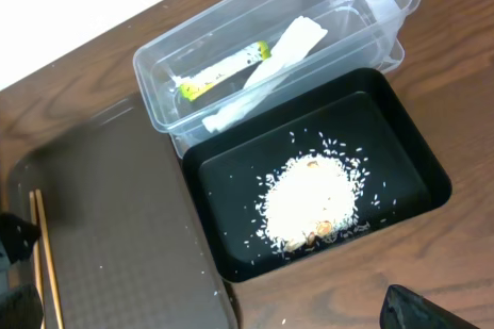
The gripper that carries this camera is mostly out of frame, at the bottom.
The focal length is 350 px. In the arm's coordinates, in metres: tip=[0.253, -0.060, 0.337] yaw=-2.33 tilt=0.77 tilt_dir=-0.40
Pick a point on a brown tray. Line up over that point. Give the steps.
Brown tray: at (151, 327)
Where the gripper would land: (301, 295)
Error right in the picture: about -0.195 m
Error up in the picture: about -0.043 m
Picture right, in the arm's axes = (cos(yaw), sin(yaw)) = (cos(-2.33), sin(-2.33)) = (-0.688, -0.725)
Picture up, in the arm's axes = (-sin(yaw), cos(yaw)) = (0.725, -0.688)
Move = error right * picture right + error up * picture up = -0.195 * (-0.688, -0.725) + (-0.043) * (0.725, -0.688) = (0.103, 0.171) m
Target = tip + move = (0.253, -0.060) + (0.103, 0.171) = (0.356, 0.111) m
Length of the move = sqrt(0.103^2 + 0.171^2) = 0.200 m
Lined up already (within 0.02 m)? 0.200 >= 0.02, so no
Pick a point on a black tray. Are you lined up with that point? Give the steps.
Black tray: at (350, 110)
Where the gripper would land: (301, 295)
Error right in the picture: about 0.077 m
Error up in the picture: about 0.230 m
Picture right, in the arm's axes = (cos(yaw), sin(yaw)) = (cos(-2.33), sin(-2.33)) = (-0.688, -0.725)
Picture up, in the arm's axes = (-sin(yaw), cos(yaw)) = (0.725, -0.688)
Move = error right * picture right + error up * picture up = 0.077 * (-0.688, -0.725) + 0.230 * (0.725, -0.688) = (0.114, -0.214) m
Target = tip + move = (0.253, -0.060) + (0.114, -0.214) = (0.367, -0.274) m
Length of the move = sqrt(0.114^2 + (-0.214)^2) = 0.242 m
Lined up (within 0.02 m)? 0.242 >= 0.02, so no
